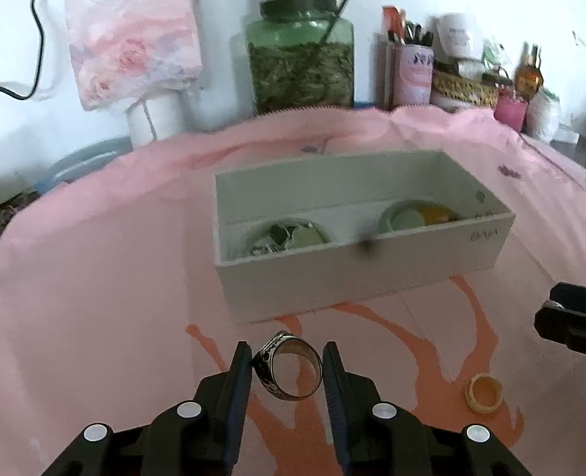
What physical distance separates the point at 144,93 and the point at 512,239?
13.92 inches

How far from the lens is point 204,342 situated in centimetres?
15.9

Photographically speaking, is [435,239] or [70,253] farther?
[70,253]

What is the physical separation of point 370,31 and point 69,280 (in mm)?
455

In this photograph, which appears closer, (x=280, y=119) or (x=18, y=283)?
(x=18, y=283)

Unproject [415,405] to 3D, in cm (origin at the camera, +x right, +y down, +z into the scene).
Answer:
(6.0, 7.9, 12.7)

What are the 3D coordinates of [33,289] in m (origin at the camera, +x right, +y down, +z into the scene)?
(-0.211, 0.035, 0.188)

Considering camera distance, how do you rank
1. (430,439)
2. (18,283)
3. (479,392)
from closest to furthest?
(430,439) < (479,392) < (18,283)

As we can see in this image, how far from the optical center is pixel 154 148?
283 mm

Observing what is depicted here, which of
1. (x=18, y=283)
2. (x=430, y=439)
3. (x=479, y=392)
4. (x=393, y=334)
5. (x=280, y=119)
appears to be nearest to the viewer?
(x=430, y=439)

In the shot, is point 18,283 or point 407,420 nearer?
point 407,420

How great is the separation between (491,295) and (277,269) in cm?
14.3

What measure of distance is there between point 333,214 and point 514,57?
20.55 inches

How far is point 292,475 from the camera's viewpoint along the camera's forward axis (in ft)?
0.344

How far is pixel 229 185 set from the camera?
215 millimetres

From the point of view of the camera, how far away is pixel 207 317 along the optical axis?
0.171 m

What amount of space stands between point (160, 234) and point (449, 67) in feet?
1.391

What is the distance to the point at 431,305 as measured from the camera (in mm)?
172

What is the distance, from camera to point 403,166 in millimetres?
237

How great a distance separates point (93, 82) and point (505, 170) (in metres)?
0.449

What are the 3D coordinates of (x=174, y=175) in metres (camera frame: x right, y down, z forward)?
(-0.114, -0.062, 0.283)

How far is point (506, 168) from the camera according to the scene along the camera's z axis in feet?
1.015

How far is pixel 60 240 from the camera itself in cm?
23.2
